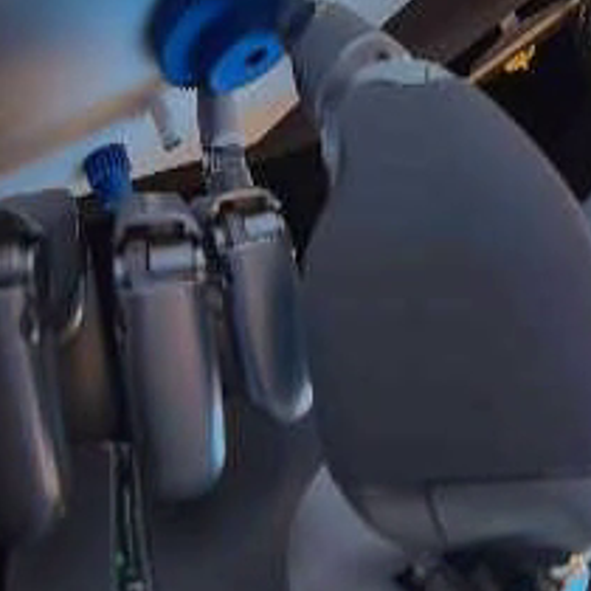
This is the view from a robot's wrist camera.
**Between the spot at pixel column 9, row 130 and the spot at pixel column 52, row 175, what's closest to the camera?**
the spot at pixel column 9, row 130

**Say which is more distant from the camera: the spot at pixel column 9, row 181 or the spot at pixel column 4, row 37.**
the spot at pixel column 9, row 181

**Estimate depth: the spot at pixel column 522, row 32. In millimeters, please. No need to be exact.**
1130 mm

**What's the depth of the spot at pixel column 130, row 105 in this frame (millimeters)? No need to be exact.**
141 mm

